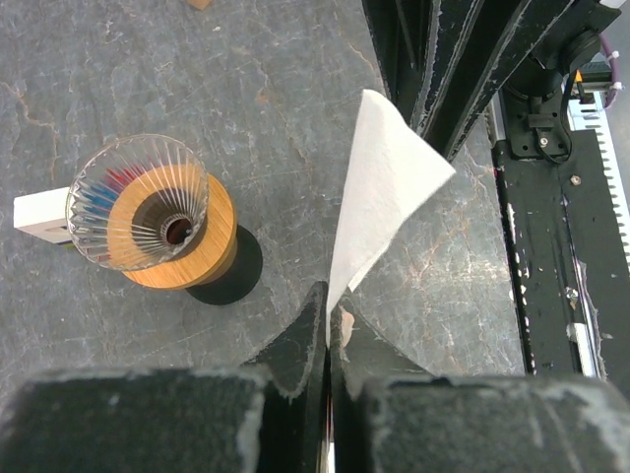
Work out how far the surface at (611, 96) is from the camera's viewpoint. 47.9 centimeters from the camera.
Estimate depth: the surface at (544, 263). It's about 43.6 centimeters away.
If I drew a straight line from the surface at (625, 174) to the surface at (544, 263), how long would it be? 14.2 centimeters or so.
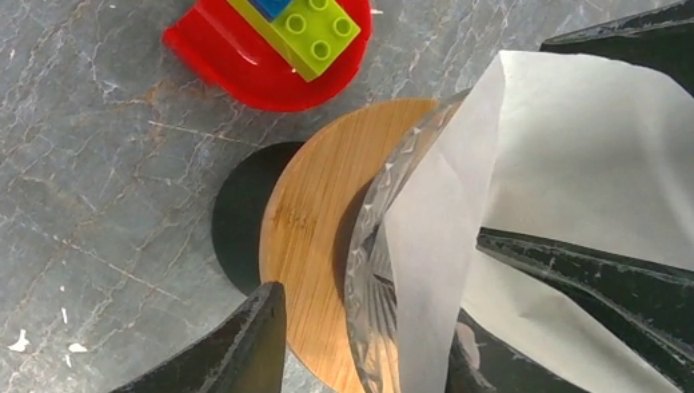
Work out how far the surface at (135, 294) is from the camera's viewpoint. 29.0 centimeters from the camera.
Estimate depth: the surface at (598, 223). It's about 15.0 centimeters away.
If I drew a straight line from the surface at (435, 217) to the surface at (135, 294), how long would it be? 22.2 centimeters or so.
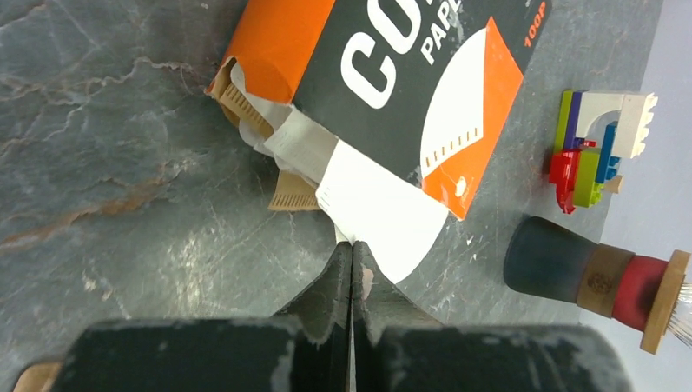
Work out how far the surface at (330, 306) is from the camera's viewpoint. 8.3 centimeters from the camera.
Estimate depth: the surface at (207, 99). It's about 14.6 centimeters away.
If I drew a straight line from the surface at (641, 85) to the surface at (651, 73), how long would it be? 2.6 centimeters or so.
